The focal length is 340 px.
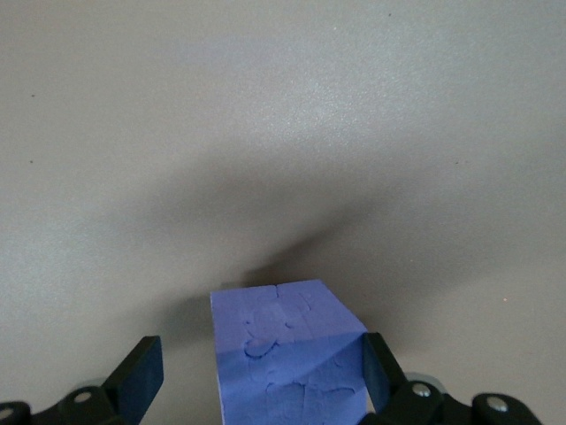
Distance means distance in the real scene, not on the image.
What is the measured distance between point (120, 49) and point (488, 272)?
23.5 centimetres

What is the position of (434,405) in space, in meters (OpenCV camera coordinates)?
(0.043, 0.055, 0.097)

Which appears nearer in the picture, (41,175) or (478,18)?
(478,18)

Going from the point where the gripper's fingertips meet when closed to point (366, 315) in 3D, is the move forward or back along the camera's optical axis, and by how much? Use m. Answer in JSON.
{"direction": "forward", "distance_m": 0.035}

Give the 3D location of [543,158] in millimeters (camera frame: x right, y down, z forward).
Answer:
(136, -29, 178)

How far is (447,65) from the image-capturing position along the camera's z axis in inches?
6.82

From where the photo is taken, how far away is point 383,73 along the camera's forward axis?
17.6 cm

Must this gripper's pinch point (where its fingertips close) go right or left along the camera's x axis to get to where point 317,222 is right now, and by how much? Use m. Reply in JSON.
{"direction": "right", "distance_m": 0.029}

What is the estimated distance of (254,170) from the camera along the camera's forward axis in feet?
0.61

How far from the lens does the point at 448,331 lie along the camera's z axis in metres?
0.20

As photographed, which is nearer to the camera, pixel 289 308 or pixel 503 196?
pixel 289 308

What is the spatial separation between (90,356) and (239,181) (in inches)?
5.78

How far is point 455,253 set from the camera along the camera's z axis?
189 millimetres

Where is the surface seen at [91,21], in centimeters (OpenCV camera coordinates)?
(-10.3, -10.2, 18.0)

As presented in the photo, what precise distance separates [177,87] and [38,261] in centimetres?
13.4

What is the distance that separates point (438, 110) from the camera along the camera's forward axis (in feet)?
0.58

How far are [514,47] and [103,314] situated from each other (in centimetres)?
27.1

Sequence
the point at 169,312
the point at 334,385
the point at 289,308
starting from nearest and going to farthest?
the point at 334,385 → the point at 289,308 → the point at 169,312

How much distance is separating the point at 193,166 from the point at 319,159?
0.07 metres

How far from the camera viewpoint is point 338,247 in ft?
0.63

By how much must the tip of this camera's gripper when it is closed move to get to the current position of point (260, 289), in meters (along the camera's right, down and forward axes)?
(-0.002, -0.019, 0.019)

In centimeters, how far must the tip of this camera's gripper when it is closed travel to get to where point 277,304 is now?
1.8

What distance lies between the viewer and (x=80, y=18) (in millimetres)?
180

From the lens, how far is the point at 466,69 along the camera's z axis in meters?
0.17

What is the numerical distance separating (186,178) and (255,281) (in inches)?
2.76

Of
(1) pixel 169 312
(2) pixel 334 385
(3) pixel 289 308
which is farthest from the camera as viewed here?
(1) pixel 169 312
